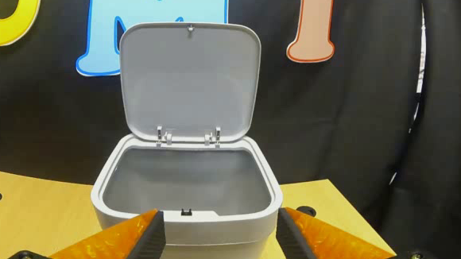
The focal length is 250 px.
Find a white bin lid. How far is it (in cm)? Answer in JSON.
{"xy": [190, 61], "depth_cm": 32.3}
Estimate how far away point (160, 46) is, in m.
0.310
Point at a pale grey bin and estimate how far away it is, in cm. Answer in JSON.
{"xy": [187, 167], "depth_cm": 39.4}
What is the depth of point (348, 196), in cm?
69.9
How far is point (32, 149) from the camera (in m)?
0.535
